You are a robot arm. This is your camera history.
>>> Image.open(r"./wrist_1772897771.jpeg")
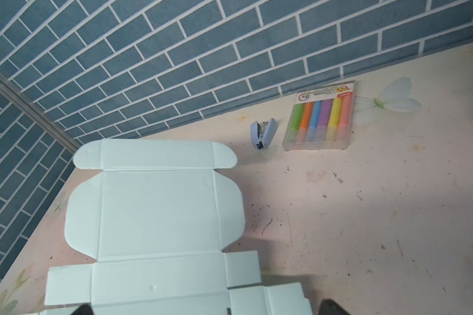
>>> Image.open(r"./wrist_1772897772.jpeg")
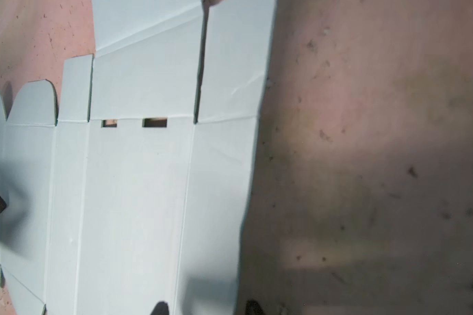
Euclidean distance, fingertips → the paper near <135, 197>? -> The paper near <135, 197> lies roughly 6.8 cm from the fingertips.
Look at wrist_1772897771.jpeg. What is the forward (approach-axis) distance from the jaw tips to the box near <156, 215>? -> Along the gripper's pointing direction, the box near <156, 215> lies ahead of the fingertips by 16.0 cm.
